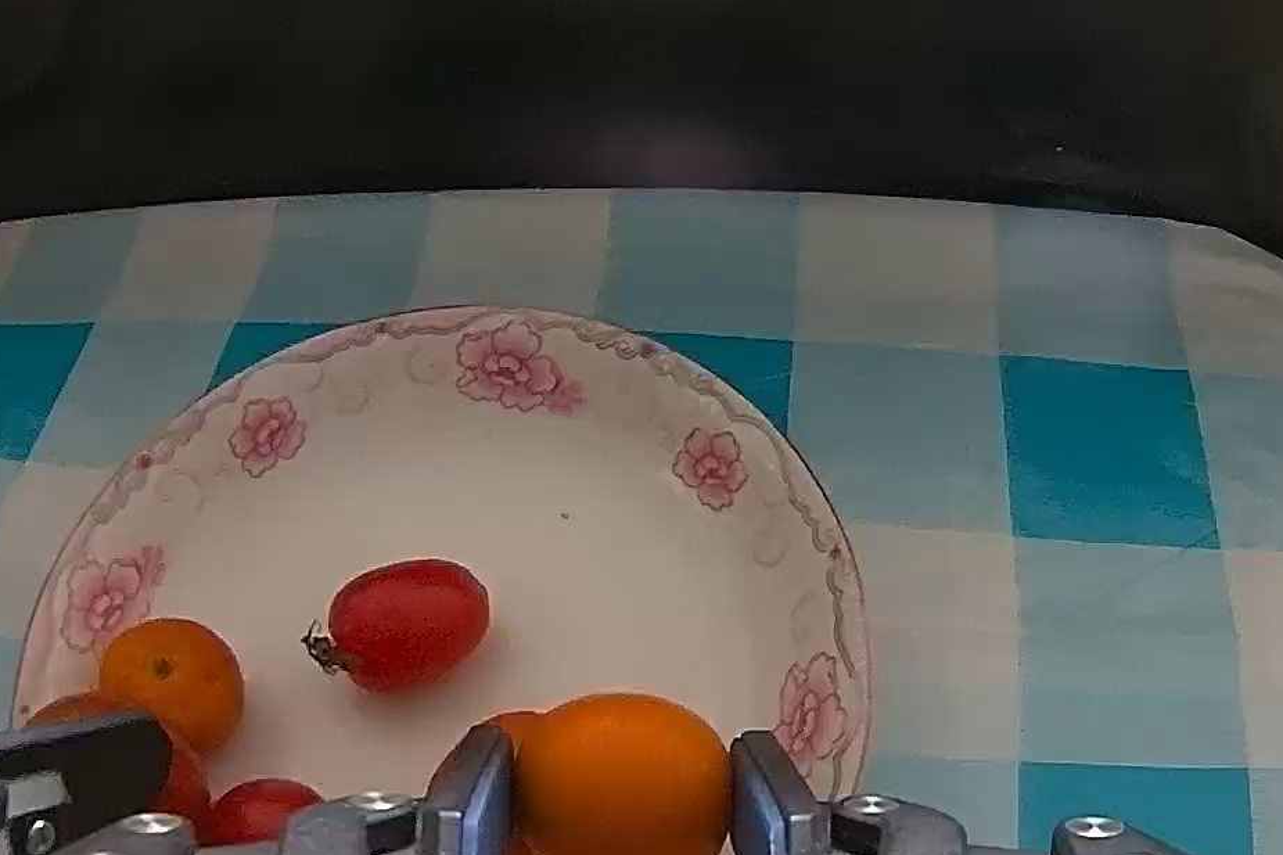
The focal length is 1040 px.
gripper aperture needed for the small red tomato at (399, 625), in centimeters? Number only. 3.3
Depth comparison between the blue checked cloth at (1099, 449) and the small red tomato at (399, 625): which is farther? blue checked cloth
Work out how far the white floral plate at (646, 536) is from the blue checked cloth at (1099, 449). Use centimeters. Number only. 12.0
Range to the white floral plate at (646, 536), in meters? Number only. 0.234
